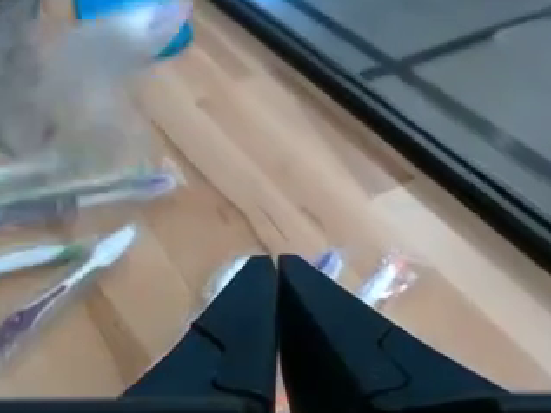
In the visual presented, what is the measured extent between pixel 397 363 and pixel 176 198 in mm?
317

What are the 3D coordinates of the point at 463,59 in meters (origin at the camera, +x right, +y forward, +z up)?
(0.693, 2.143, 0.547)

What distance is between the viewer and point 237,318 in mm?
78

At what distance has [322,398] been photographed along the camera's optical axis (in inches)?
2.94

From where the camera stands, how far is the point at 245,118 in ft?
1.44

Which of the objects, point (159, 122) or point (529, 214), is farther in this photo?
point (159, 122)

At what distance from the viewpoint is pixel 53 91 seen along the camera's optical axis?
17.6cm

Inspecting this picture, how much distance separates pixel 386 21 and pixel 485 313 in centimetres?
220.2

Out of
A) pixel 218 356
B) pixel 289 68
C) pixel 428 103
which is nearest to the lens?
pixel 218 356

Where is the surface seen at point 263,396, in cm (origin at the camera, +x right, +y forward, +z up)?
(-0.1, 5.8, -1.9)

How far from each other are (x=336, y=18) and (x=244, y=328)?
7.917 ft

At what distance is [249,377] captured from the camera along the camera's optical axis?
6.2cm

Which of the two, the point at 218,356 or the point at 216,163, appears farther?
the point at 216,163

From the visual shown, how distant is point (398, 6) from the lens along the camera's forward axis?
2.42 metres

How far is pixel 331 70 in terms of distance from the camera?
0.46 m

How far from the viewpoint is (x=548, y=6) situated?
245.5 cm

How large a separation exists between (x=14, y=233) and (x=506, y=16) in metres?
2.45

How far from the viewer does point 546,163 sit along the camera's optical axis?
1.74 meters

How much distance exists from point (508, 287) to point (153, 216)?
8.47 inches

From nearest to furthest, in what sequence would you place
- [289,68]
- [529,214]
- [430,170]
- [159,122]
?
[529,214] < [430,170] < [159,122] < [289,68]

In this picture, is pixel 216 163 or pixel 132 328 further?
pixel 216 163

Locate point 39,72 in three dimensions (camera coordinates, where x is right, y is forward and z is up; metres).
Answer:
(-0.076, 0.175, 0.043)

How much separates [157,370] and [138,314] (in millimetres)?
255
